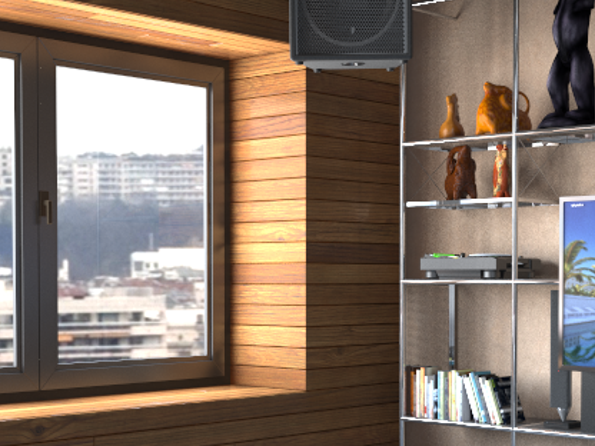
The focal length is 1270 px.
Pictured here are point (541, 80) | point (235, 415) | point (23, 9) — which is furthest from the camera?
point (541, 80)

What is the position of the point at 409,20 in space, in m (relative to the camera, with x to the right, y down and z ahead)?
(0.42, -0.74, 4.73)

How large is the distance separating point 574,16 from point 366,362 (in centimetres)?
171

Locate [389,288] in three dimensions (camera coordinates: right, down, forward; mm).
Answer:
(413, 292, 5657)

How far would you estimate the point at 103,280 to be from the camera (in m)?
5.11

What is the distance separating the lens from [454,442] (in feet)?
18.1

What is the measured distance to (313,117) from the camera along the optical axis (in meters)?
5.33

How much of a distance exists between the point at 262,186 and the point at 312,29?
913 millimetres

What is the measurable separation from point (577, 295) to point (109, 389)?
6.21ft

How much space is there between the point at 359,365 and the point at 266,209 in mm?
790

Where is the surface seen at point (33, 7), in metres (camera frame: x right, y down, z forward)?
(-0.93, -0.76, 4.58)

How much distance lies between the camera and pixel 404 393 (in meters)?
5.25

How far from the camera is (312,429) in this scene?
527 centimetres

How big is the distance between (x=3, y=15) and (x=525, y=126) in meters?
2.05

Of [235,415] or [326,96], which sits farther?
[326,96]

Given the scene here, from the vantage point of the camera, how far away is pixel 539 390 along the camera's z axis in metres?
5.22

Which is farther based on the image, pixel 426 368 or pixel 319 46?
pixel 426 368

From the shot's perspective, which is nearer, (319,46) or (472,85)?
(319,46)

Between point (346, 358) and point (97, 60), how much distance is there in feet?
5.29

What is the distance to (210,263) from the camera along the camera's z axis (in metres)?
5.51

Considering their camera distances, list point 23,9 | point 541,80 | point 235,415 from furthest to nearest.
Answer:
point 541,80 > point 235,415 > point 23,9

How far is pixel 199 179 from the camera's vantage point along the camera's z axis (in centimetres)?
550

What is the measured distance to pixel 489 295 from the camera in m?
5.41
